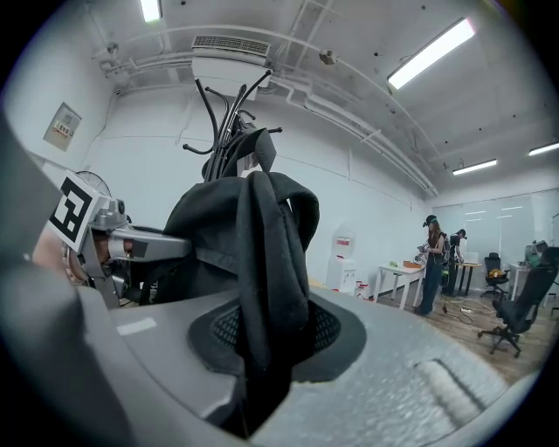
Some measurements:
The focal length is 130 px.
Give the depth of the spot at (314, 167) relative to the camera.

Estimated at 178.8 cm.

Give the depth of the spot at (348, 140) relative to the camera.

Estimated at 204.1 cm.

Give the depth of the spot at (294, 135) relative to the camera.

Estimated at 172.8 cm.

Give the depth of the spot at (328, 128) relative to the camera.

Estimated at 192.8 cm.

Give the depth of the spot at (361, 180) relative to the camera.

Estimated at 205.8 cm.

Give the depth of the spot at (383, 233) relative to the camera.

Estimated at 218.1 cm.

